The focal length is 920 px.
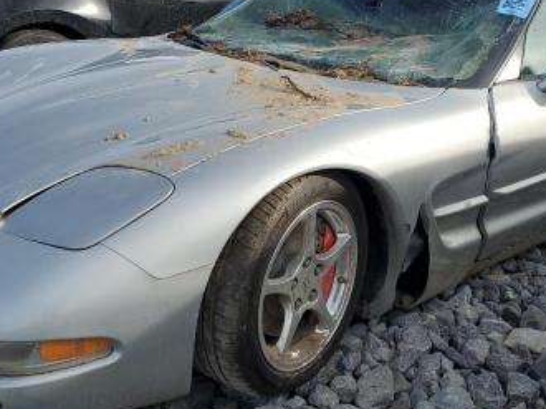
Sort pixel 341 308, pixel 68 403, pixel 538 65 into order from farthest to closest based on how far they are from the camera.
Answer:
pixel 538 65, pixel 341 308, pixel 68 403

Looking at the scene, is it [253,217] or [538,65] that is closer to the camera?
[253,217]

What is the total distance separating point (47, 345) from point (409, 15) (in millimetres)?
1941

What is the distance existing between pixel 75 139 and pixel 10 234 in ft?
1.47

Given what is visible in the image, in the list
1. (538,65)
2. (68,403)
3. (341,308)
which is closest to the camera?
(68,403)

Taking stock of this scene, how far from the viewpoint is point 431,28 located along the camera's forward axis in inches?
131

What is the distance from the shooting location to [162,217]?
2227 millimetres

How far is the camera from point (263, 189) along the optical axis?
7.79ft

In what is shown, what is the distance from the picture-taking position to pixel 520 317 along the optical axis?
10.5ft

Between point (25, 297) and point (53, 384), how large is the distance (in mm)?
224

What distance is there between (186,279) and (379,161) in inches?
28.7

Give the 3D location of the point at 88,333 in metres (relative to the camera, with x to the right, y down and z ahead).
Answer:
(-0.43, 0.30, 2.14)

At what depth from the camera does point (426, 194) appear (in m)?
2.79

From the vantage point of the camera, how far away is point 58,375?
2.15 metres

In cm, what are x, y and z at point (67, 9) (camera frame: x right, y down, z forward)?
(-111, -105, 496)

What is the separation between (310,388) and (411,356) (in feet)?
1.25

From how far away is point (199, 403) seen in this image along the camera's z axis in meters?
2.62

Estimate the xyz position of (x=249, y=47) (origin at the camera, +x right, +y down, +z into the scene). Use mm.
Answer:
(-89, -586, 3427)

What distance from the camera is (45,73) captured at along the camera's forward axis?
3.19 meters

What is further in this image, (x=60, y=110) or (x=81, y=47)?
(x=81, y=47)

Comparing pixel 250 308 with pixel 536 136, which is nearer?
pixel 250 308

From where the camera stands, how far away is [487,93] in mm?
3015

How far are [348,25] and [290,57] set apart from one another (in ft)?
1.06
